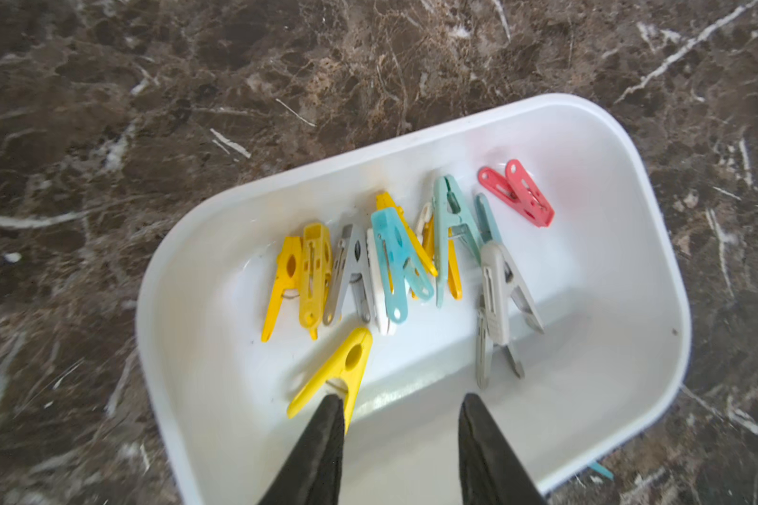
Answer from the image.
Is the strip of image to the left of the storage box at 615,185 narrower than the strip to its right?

No.

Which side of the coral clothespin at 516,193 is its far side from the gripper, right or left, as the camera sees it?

Right.

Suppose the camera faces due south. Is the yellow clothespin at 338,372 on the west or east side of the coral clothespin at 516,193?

East.

